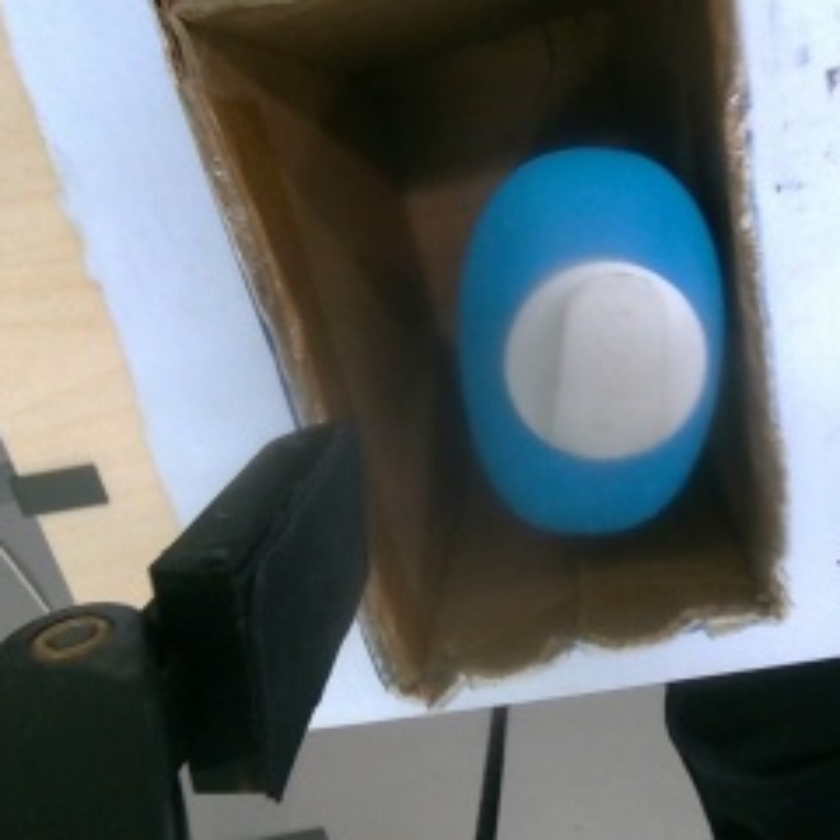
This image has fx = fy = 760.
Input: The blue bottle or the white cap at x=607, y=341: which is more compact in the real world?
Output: the white cap
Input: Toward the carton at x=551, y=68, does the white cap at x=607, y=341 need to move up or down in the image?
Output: up
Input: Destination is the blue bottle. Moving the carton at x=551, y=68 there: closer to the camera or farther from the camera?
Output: closer
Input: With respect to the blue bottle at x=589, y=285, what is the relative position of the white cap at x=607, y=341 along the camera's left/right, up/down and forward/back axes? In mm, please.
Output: right by 3 mm; down by 9 mm; forward by 3 mm
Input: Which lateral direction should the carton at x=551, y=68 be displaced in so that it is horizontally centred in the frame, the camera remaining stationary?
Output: left
